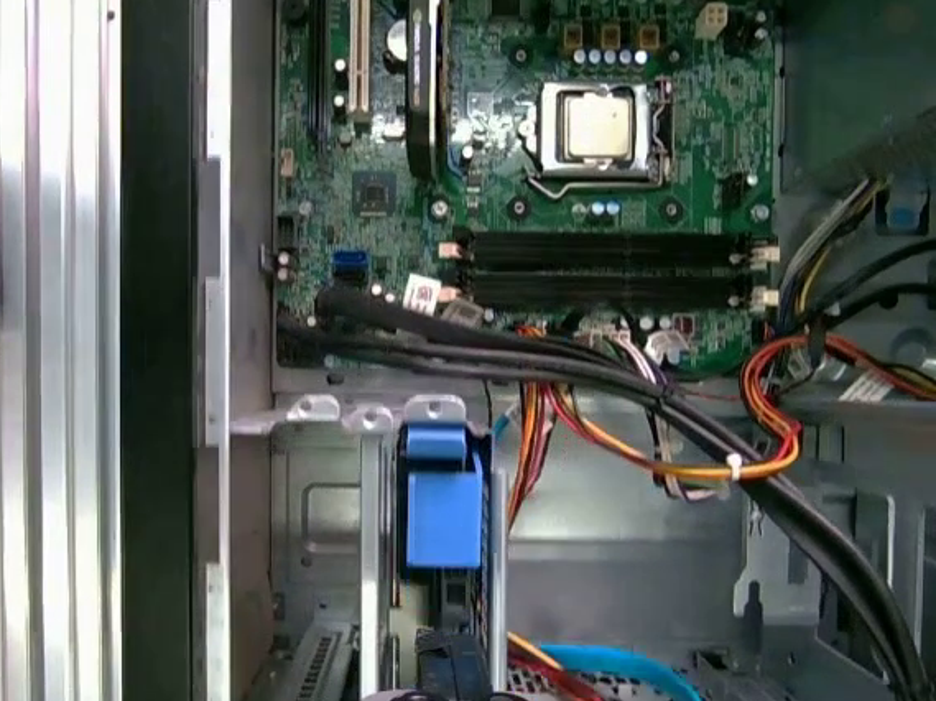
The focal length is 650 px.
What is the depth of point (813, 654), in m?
0.285
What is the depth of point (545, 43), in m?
0.319
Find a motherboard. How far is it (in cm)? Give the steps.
Position in the image: (495, 163)
Edges: (275, 186), (772, 186)
Size in the image = 772 - 275 = 497 px
True size ≈ 24.6 cm
Depth = focal length * true size / size in the image = 650 * 24.6 / 497 = 32.2 cm
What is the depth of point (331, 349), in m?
0.271
